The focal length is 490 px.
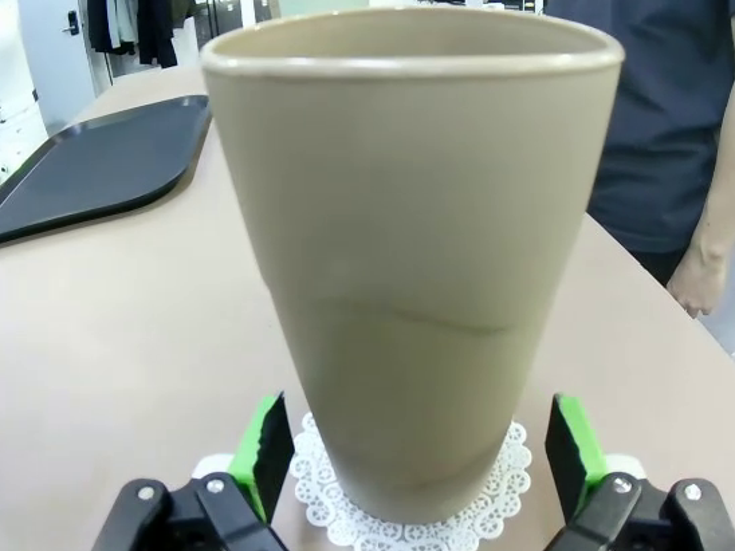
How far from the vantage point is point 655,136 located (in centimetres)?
44.8

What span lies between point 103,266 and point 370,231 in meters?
0.313

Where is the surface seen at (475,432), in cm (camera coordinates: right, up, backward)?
(2.8, -4.2, -12.1)

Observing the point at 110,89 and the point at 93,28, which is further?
the point at 93,28

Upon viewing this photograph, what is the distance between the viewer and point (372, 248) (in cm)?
7.7

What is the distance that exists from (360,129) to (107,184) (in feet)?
1.502

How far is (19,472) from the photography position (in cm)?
18.1

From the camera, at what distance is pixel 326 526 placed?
16.7 centimetres

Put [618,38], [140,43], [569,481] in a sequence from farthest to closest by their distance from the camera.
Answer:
[140,43], [618,38], [569,481]

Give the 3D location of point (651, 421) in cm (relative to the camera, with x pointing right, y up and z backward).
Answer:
(13.0, -6.8, -18.8)

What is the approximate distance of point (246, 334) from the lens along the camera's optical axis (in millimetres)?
254

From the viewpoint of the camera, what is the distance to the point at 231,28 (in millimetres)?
3674

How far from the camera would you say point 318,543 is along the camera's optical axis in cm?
16.1

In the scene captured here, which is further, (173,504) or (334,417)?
(334,417)

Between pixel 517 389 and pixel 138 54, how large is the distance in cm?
449.2

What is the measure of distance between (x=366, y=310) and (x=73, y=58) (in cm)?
442.2

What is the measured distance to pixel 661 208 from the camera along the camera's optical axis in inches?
19.07

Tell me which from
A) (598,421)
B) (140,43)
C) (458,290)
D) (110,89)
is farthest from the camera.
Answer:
(140,43)

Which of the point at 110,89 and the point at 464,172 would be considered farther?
the point at 110,89

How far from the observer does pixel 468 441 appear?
0.404 feet

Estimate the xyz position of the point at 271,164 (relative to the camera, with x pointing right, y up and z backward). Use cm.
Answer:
(-1.5, 1.8, -7.4)

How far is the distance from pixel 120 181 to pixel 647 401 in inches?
18.68

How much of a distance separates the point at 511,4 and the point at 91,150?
3.102 metres
